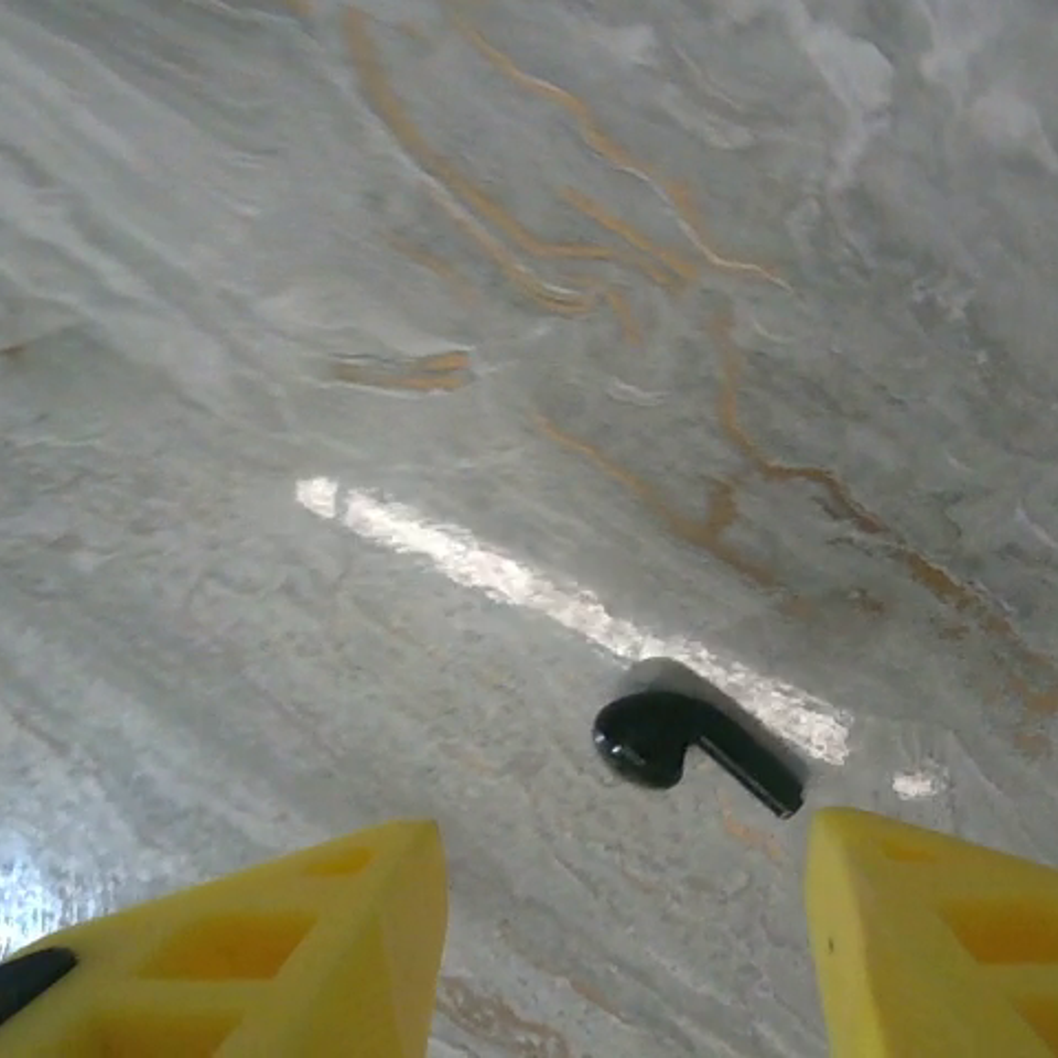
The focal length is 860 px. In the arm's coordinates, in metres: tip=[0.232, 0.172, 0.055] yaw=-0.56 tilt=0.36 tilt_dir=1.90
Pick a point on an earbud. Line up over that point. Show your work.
Earbud: pixel (644, 732)
Going straight down, the gripper lands at: (694, 711)
Gap right in the picture ≈ -0.006 m
Gap up in the picture ≈ -0.003 m
Picture right, in the arm's axes = (cos(yaw), sin(yaw)) = (cos(-0.56), sin(-0.56)) = (0.847, -0.531)
Picture up, in the arm's axes = (-sin(yaw), cos(yaw)) = (0.531, 0.847)
Move = gap right × picture right + gap up × picture up = -0.006 × (0.847, -0.531) + (-0.003) × (0.531, 0.847) = (-0.007, 0.001) m
Target = tip + move = (0.232, 0.172) + (-0.007, 0.001) = (0.225, 0.173) m
Length of the move = √((-0.007)² + 0.001²) = 0.007 m
Lined up to begin with (within 0.02 m)? 0.007 < 0.02, so yes
